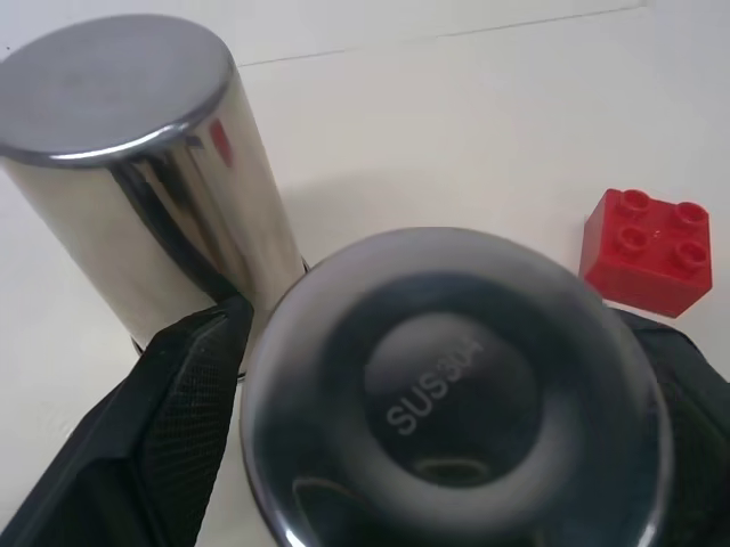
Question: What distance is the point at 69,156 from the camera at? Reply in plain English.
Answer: 79 mm, roughly.

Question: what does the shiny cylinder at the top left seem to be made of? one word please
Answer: metal

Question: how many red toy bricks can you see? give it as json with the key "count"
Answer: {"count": 1}

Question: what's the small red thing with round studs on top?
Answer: it's a toy building brick.

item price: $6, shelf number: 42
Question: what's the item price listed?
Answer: it's $6

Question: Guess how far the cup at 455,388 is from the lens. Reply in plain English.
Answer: The camera is 61 mm from the cup at 455,388.

